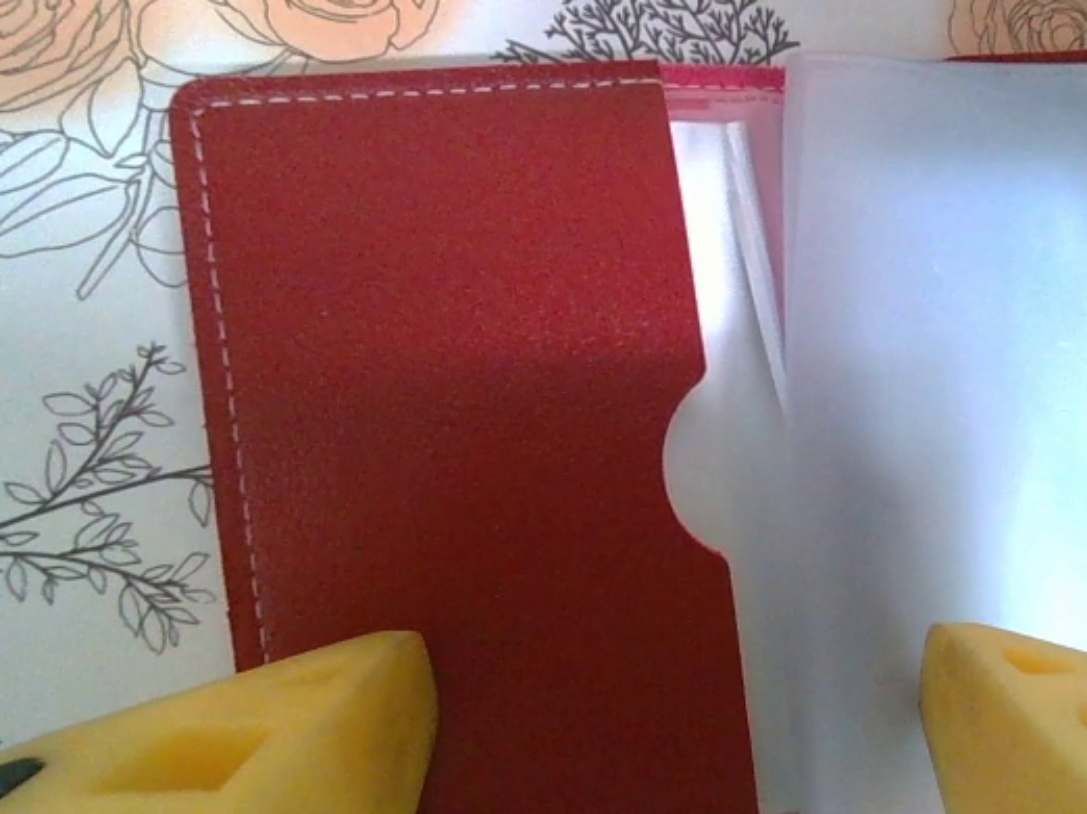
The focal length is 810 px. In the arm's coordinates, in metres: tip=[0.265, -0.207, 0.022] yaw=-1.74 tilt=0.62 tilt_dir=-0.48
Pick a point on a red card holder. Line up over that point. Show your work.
Red card holder: at (448, 332)
Spot straight below the gripper: (664, 649)
Offset right in the picture ~ -0.026 m
Offset up in the picture ~ 0.039 m
Picture right, in the arm's axes = (cos(yaw), sin(yaw)) = (cos(-1.74), sin(-1.74)) = (-0.168, -0.986)
Picture up, in the arm's axes = (-sin(yaw), cos(yaw)) = (0.986, -0.168)
Move = offset right * picture right + offset up * picture up = -0.026 * (-0.168, -0.986) + 0.039 * (0.986, -0.168) = (0.043, 0.019) m
Goal = tip + move = (0.265, -0.207) + (0.043, 0.019) = (0.308, -0.188) m
Length of the move = sqrt(0.043**2 + 0.019**2) = 0.047 m
Lined up before moving (within 0.02 m)? 0.047 >= 0.02, so no
